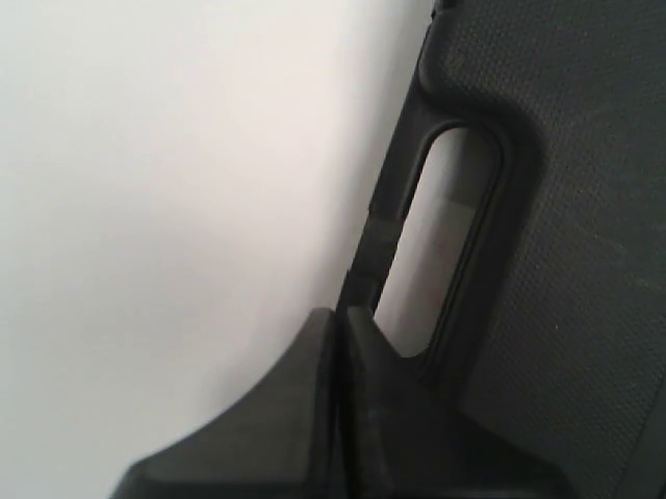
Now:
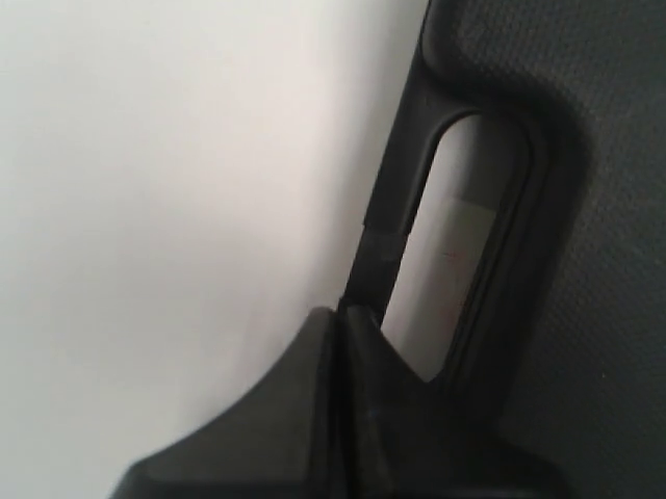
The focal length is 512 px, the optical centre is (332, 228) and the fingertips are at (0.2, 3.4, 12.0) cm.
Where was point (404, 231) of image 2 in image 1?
[400, 219]
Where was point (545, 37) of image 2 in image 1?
[510, 67]
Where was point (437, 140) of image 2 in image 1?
[428, 147]
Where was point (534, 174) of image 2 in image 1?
[502, 170]
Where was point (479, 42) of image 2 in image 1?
[460, 69]
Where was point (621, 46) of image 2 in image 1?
[566, 73]
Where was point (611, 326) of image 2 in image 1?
[562, 287]
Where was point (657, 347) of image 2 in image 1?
[599, 304]
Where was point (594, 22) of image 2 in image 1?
[546, 55]
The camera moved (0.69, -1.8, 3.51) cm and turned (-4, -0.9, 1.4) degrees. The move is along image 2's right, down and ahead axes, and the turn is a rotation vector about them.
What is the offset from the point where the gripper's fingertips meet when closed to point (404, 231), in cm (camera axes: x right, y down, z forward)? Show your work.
In image 1: (400, 219)
Lens distortion: small
Without the rotation = (400, 219) rotated by (4, 0.9, -1.4) degrees = (408, 181)
Parallax in y = 181 − 231 = -50 px
Pixels from centre = 181 − 228 = -47 px
Depth = (focal length × move down − pixels from centre × move ahead) ÷ parallax = (512 × (-1.8) − (-47) × 3.51) ÷ (-50) = (-921.6 − (-164.97)) ÷ (-50) = -756.63 ÷ (-50) = 15.1 cm
Right of the camera = (x − centre x) × depth ÷ focal length = (404 − 332) × 15.1 ÷ 512 = 2.1 cm
Down from the camera = (y − centre y) × depth ÷ focal length = (231 − 228) × 15.1 ÷ 512 = 0.1 cm
Offset = (right, down, depth) − fingertips = (2.1, 0.1, 15.1) − (0.2, 3.4, 12.0) = (1.9, -3.3, 3.1) cm
Between the fingers? no
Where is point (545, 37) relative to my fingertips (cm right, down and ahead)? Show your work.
In image 1: (510, 67)
Lens distortion: small
Without the rotation = (510, 67) rotated by (4, 0.9, -1.4) degrees = (519, 21)
Parallax in x = 519 − 545 = -26 px
Pixels from centre = 519 − 332 = 187 px
Depth = (focal length × move right − pixels from centre × move ahead) ÷ parallax = (512 × 0.69 − 187 × 3.51) ÷ (-26) = (353.28 − 656.37) ÷ (-26) = -303.09 ÷ (-26) = 11.7 cm
Right of the camera = (x − centre x) × depth ÷ focal length = (545 − 332) × 11.7 ÷ 512 = 4.9 cm
Down from the camera = (y − centre y) × depth ÷ focal length = (37 − 228) × 11.7 ÷ 512 = -4.4 cm
Offset = (right, down, depth) − fingertips = (4.9, -4.4, 11.7) − (0.2, 3.4, 12.0) = (4.7, -7.8, -0.3) cm
Between the fingers? no
